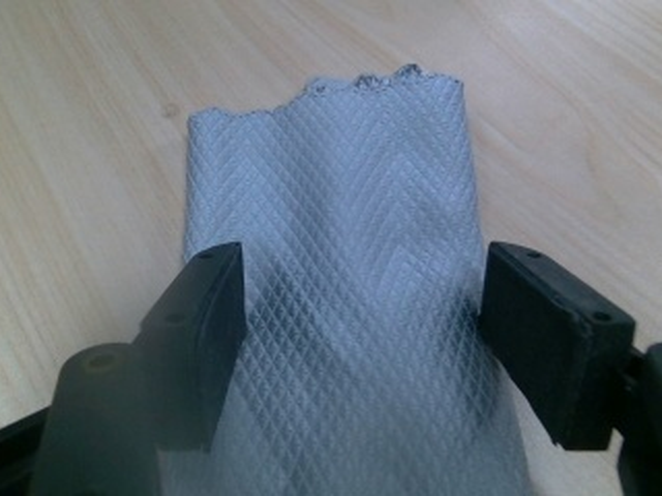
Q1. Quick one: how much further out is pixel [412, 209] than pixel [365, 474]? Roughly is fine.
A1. Looks like 3 centimetres.

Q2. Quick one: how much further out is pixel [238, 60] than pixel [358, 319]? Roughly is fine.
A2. Looks like 6 centimetres.

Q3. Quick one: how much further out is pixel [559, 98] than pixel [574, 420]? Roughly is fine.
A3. Looks like 8 centimetres.

